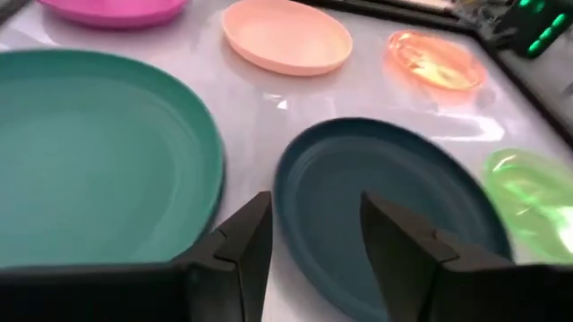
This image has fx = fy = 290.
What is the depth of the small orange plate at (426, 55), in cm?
45.1
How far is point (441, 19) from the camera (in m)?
0.572
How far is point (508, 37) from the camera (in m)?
0.540
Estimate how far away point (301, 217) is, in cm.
23.8
